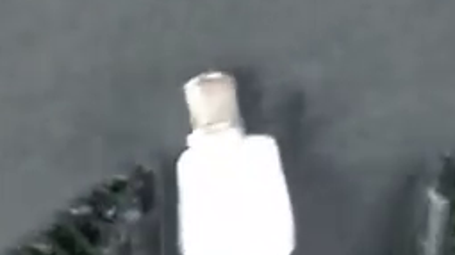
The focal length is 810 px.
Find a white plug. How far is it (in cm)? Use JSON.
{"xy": [234, 209], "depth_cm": 11.1}
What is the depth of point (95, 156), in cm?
12.4
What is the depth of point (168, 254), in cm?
13.1
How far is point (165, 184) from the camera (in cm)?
12.6
